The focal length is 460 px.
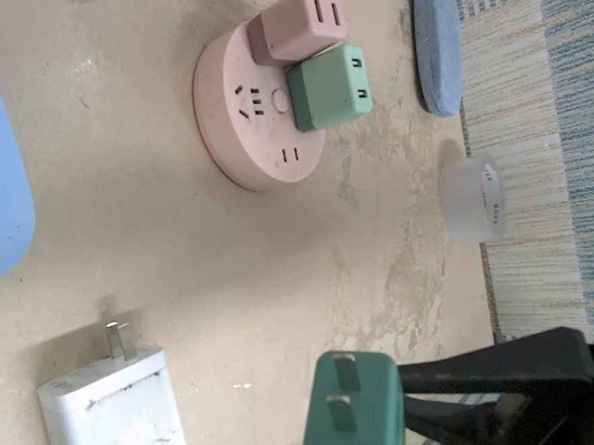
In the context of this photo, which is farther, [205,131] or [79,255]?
[205,131]

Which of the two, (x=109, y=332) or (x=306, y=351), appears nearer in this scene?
(x=109, y=332)

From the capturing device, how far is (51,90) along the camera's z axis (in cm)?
21.5

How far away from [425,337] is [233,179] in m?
0.30

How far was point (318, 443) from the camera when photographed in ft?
0.43

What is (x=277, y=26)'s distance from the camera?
0.27 meters

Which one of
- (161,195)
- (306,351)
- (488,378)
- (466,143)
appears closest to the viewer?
(488,378)

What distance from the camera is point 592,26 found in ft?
1.99

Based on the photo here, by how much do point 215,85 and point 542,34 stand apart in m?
0.54

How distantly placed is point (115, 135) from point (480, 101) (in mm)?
589

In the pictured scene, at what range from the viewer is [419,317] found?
19.35 inches

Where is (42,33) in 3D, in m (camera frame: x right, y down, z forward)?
(-0.125, -0.086, 0.215)

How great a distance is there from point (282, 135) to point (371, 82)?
20.2 centimetres

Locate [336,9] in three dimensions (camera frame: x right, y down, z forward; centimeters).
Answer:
(2.1, -11.7, 28.4)

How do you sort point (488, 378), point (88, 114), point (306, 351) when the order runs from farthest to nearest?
point (306, 351), point (88, 114), point (488, 378)

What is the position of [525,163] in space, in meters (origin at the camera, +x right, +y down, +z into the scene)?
(0.308, -0.073, 0.669)

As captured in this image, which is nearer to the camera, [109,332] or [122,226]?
[109,332]

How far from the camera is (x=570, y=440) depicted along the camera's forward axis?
0.524 feet

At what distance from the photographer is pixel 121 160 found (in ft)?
0.78

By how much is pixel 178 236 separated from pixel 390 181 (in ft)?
0.90

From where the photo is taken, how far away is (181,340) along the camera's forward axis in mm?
253

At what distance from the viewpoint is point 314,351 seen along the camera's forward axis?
1.140 ft

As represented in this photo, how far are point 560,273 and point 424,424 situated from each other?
1.867 ft
